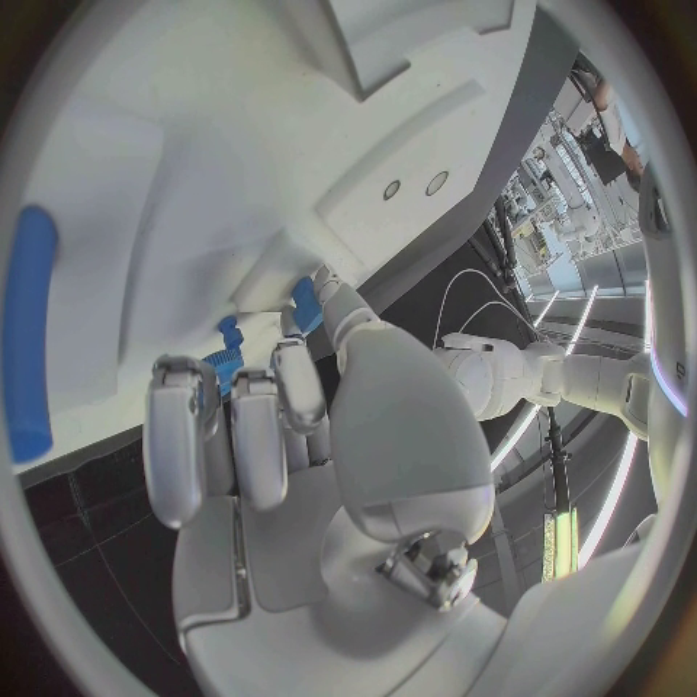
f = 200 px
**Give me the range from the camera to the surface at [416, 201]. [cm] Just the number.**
12.7

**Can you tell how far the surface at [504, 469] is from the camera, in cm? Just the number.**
226.7

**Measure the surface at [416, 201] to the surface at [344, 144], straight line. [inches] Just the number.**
3.3

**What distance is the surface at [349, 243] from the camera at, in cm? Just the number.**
12.7

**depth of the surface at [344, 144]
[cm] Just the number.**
6.6

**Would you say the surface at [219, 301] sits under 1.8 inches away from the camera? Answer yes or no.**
no

